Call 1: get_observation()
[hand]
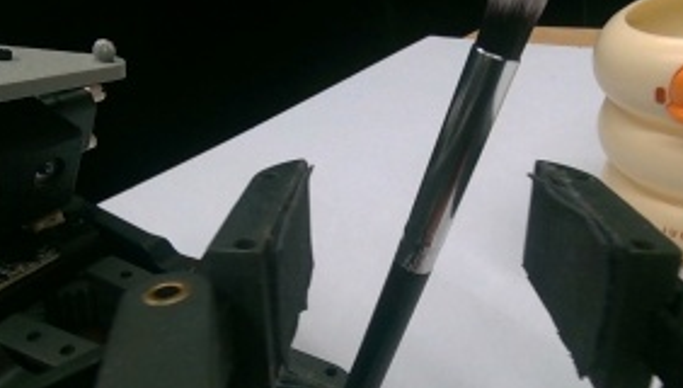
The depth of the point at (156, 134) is 116.1 cm.
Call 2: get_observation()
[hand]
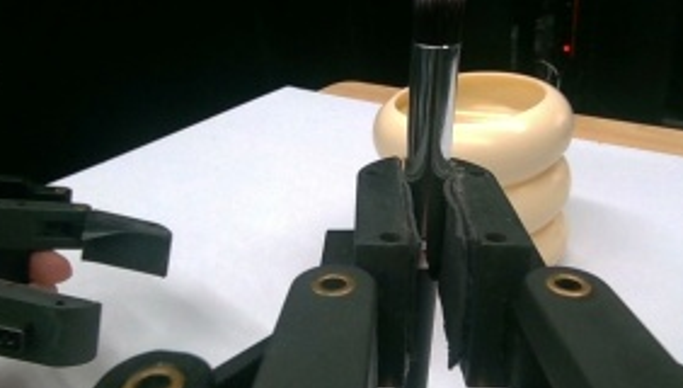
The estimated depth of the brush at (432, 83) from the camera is 9.3 cm.
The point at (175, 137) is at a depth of 57.8 cm.
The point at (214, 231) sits 39.0 cm from the camera.
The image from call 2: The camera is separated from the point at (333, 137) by 51.7 cm.
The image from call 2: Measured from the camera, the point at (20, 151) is 111.8 cm away.
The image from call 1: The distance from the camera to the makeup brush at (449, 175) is 8.7 cm.
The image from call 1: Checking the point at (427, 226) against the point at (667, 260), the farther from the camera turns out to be the point at (427, 226).
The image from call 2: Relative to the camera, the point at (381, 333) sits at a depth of 8.1 cm.
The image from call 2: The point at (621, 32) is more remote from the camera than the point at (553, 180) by 132.5 cm.
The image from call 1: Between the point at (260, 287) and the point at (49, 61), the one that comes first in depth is the point at (260, 287).
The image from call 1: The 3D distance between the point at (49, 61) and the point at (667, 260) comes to 16.0 cm.
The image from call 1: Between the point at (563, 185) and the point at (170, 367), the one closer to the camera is the point at (170, 367).
